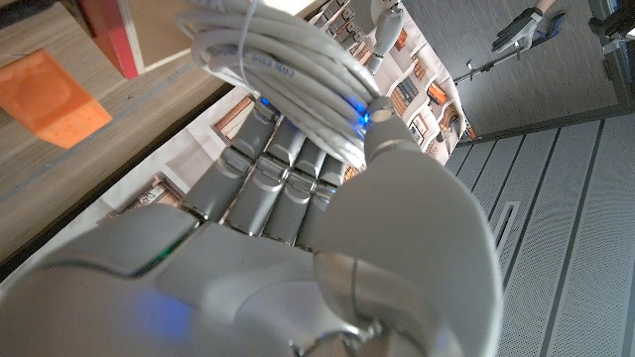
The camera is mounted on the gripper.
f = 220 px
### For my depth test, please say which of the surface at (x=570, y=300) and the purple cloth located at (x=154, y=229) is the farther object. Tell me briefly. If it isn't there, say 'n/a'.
n/a

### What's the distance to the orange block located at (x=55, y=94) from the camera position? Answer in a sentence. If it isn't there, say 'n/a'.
The picture puts the orange block located at (x=55, y=94) at a depth of 20.1cm.

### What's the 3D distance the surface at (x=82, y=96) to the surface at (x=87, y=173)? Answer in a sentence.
The vector from the surface at (x=82, y=96) to the surface at (x=87, y=173) has a length of 33.1cm.

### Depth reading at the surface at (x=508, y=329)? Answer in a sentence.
Looking through the camera, the surface at (x=508, y=329) is about 104.4cm away.

